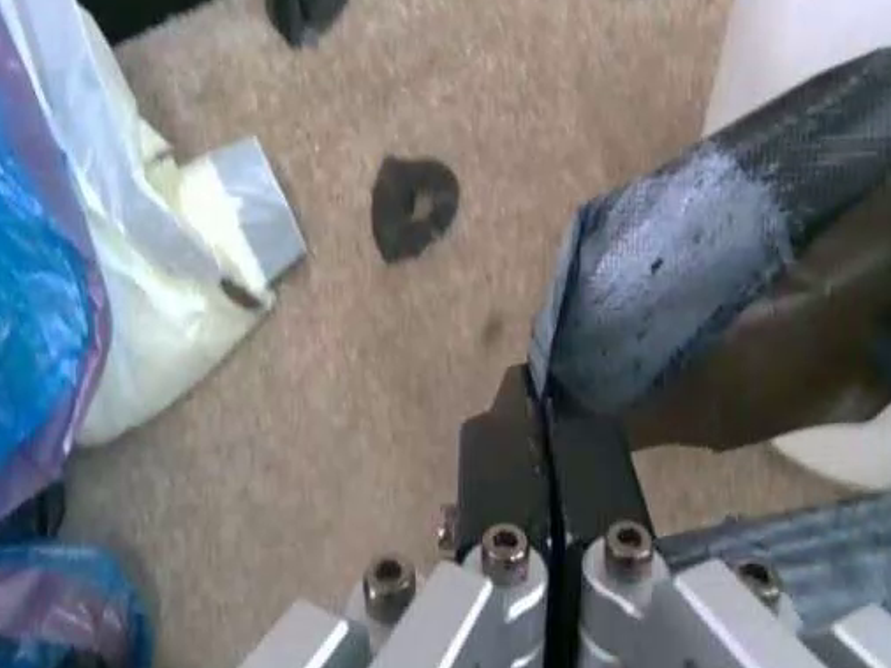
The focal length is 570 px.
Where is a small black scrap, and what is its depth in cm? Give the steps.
Pixel: (414, 191)
Endpoints: (372, 209), (456, 209)
Size in pixels = 456 − 372 = 84 px
Real size ≈ 5.8 cm
Depth = focal length × real size ÷ size in pixels = 570 × 5.8 ÷ 84 = 39.4 cm
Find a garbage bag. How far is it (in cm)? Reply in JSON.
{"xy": [14, 323], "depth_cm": 26.5}
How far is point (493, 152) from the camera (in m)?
0.398
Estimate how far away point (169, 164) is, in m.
0.356
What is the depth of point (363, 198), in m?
0.396
